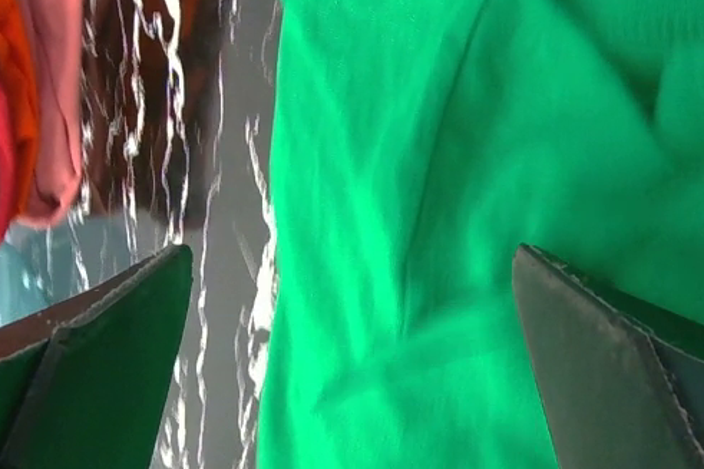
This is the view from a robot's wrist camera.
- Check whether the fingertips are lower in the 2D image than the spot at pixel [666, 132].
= yes
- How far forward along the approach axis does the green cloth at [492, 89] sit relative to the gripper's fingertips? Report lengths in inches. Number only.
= 1.7
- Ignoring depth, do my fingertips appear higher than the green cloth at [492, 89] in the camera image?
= no
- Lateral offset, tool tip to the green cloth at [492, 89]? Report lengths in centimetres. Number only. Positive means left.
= -4.1
